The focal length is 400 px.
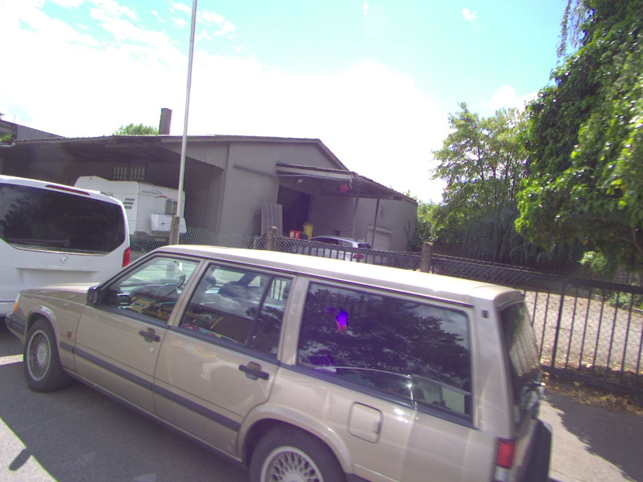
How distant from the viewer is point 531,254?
25652mm

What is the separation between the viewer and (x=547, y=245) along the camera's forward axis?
5.78 m

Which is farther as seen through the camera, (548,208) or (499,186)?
(499,186)

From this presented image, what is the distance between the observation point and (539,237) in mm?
5654

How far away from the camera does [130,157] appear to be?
853 inches

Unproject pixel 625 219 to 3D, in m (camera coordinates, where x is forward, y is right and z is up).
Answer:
(3.84, 3.01, 0.20)

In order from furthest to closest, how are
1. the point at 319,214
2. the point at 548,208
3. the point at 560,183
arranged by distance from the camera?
the point at 319,214 > the point at 548,208 > the point at 560,183

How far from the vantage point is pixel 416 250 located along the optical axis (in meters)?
36.2

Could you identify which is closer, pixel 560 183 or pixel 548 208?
pixel 560 183

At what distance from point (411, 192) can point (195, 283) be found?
126 feet

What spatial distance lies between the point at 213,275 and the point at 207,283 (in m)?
0.21

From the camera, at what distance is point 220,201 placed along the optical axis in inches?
693

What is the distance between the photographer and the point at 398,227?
33.4m

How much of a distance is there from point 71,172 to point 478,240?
1083 inches

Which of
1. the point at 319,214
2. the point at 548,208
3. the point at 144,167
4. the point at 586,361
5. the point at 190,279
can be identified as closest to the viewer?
the point at 190,279

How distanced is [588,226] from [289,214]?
17566 mm

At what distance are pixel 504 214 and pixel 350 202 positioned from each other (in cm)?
1102

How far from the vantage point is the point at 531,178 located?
5649 millimetres

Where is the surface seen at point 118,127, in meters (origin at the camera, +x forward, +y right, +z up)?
(47.43, -23.60, 12.74)

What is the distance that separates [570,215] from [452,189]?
33.4 m

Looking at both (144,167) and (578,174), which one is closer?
(578,174)

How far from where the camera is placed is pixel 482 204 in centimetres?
3017

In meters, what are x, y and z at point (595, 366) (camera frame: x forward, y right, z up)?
(5.38, 3.84, -1.69)
